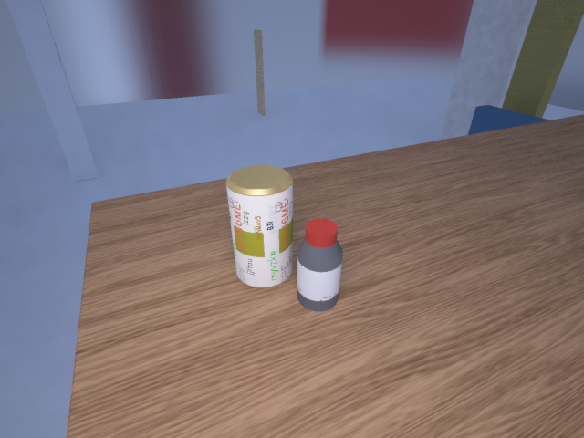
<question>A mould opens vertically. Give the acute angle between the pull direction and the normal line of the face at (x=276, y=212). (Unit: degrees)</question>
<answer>around 90 deg</answer>
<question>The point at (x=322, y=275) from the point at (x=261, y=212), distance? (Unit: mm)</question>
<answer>around 83 mm</answer>
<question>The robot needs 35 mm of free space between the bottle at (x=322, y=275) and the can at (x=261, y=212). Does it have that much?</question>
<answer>no</answer>
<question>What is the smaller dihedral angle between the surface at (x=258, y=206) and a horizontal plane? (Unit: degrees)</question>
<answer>around 90 deg</answer>
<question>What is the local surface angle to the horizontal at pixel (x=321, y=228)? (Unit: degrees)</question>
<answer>around 0 deg</answer>
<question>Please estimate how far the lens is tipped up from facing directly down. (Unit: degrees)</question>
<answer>around 58 deg</answer>
